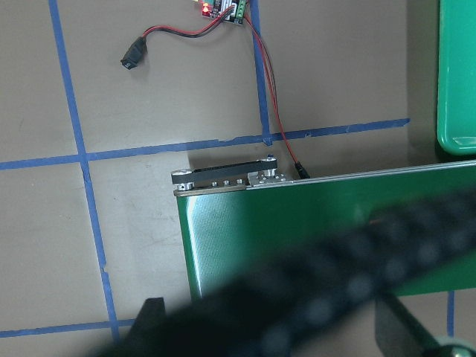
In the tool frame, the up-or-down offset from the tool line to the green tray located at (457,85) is 14.4 centimetres up.
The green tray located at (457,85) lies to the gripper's right.
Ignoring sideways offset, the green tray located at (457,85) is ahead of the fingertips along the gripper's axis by 29.1 centimetres.
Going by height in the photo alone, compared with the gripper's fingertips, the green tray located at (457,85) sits higher.
